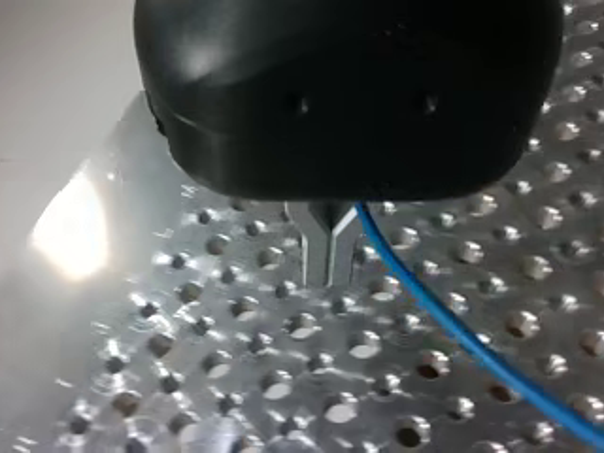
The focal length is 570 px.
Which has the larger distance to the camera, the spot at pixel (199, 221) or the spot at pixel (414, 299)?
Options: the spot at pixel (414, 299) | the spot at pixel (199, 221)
the spot at pixel (199, 221)
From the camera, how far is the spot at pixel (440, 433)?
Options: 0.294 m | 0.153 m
0.153 m
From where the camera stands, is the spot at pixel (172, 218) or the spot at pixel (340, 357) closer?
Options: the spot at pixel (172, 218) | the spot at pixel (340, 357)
the spot at pixel (340, 357)
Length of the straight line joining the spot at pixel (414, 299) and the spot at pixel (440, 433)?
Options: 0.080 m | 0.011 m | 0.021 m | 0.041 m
0.041 m
